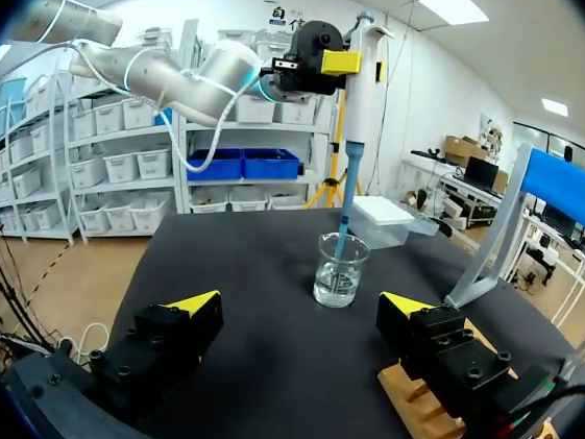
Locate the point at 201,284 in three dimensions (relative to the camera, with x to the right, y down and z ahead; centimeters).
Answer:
(-13.2, 9.3, 29.1)

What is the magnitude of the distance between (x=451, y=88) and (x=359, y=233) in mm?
3443

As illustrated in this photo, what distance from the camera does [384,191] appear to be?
2607mm

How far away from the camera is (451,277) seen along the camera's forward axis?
1.054ft

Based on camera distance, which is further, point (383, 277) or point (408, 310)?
point (383, 277)

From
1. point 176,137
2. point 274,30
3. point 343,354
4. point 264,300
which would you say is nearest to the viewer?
point 343,354

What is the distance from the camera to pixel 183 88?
0.31 meters

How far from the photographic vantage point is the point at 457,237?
203.2 centimetres

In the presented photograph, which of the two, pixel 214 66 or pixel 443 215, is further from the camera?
pixel 443 215

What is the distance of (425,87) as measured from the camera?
2.12m

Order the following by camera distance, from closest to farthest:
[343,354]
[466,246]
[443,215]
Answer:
1. [343,354]
2. [466,246]
3. [443,215]

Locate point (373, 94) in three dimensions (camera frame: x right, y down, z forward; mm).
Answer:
(77, -121, 177)

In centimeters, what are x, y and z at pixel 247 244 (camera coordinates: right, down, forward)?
(-8.3, 4.6, 39.9)

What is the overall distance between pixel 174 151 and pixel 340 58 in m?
1.57

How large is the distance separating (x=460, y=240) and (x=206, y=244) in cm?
264.2

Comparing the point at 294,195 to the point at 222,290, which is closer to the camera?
the point at 222,290

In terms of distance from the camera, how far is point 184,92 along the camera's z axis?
0.32 meters

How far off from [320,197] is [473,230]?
2433mm

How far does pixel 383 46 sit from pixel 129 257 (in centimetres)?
330.8

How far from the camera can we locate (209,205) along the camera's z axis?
163.2 cm

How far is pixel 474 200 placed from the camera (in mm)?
2279

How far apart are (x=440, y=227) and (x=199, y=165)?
6.258 ft

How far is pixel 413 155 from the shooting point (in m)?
2.01
